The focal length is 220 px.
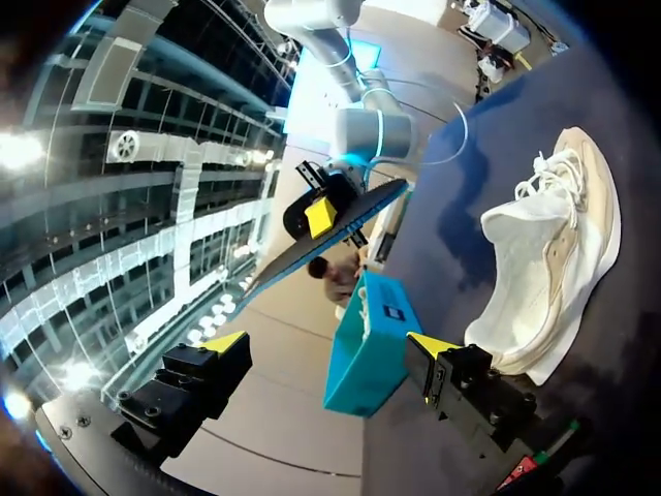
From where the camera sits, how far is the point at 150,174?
3.20m

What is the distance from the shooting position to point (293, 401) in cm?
160.8

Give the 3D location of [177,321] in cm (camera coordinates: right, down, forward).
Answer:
(-409.7, 185.5, 467.8)

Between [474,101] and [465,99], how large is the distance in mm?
125

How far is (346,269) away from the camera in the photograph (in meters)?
2.08

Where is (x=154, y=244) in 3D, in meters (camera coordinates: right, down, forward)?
(-3.754, -0.195, 3.618)

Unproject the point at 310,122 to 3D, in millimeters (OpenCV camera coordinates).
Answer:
(-159, -1156, 1680)

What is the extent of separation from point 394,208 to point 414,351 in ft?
6.04

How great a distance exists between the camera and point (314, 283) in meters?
2.79

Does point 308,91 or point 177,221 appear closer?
point 308,91

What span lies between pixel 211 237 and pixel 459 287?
627.2 centimetres

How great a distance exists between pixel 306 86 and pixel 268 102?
4.96 meters

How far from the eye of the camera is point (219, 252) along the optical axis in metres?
6.04

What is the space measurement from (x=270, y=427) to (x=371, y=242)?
6.114 ft

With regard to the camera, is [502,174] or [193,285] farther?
[193,285]

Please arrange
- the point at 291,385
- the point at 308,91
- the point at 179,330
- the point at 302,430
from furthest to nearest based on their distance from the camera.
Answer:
the point at 179,330 → the point at 291,385 → the point at 308,91 → the point at 302,430

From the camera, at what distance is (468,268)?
0.37 m

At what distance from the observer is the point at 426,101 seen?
1648mm

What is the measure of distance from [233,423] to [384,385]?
155.6 centimetres

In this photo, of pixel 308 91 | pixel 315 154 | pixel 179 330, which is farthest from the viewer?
pixel 179 330

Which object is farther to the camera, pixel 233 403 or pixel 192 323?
pixel 192 323

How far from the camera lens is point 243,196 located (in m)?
6.41

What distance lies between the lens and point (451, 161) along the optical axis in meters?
0.57
